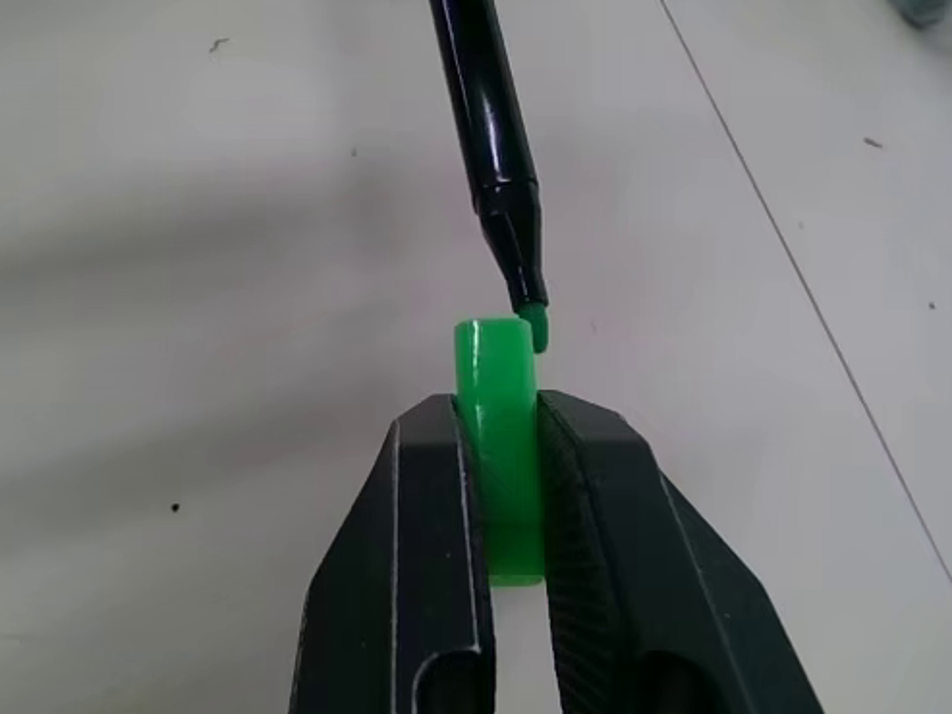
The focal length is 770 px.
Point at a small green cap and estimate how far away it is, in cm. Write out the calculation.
Location: (497, 425)
Edges: (493, 318), (505, 586)
Apparent size = sqrt((505 - 493)**2 + (586 - 318)**2) = 268 px
True size ~ 3.4 cm
Distance from the camera = focal length * true size / apparent size = 770 * 3.4 / 268 = 9.8 cm
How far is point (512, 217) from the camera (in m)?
0.12
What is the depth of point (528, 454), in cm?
9.2
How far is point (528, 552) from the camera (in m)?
0.09
